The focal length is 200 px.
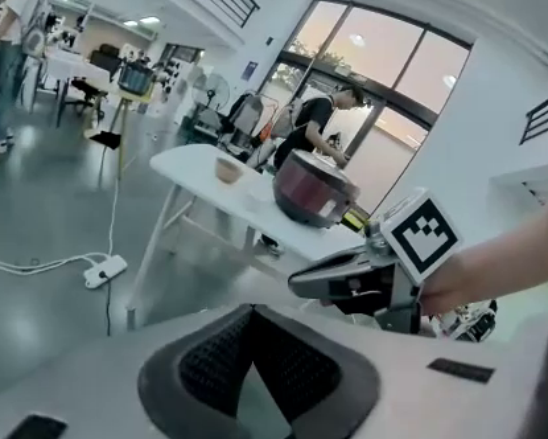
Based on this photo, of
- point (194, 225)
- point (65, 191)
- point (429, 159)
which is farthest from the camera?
point (429, 159)

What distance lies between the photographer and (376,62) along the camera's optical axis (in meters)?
2.926

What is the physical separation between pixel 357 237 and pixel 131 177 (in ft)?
6.284

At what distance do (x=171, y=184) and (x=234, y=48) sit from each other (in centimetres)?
410.8

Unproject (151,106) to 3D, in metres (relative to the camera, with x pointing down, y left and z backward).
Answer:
(-3.026, 3.237, -4.273)

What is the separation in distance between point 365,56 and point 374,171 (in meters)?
2.240

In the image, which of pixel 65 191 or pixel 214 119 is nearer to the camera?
pixel 65 191

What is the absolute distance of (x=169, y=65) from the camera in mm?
5092

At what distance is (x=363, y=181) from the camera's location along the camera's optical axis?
337.8 centimetres

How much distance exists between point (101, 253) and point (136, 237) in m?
0.278

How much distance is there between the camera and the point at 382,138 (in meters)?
3.159

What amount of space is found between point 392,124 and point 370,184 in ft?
3.688

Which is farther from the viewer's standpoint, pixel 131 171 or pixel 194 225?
pixel 131 171

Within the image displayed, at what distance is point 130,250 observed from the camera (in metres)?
1.007

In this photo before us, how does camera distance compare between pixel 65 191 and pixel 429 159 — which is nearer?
pixel 65 191

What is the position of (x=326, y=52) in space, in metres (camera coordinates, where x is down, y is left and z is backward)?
(-3.342, -1.155, -3.269)

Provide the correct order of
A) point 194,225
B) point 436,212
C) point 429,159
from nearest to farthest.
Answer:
point 436,212, point 194,225, point 429,159

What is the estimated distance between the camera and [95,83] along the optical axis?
2.982 feet

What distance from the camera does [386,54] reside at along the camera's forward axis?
2.825 meters

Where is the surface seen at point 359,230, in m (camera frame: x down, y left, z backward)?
(0.178, -1.312, -2.983)

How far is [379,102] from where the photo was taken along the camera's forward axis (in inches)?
119.97

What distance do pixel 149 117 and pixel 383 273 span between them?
5.001 m

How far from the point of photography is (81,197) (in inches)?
40.01
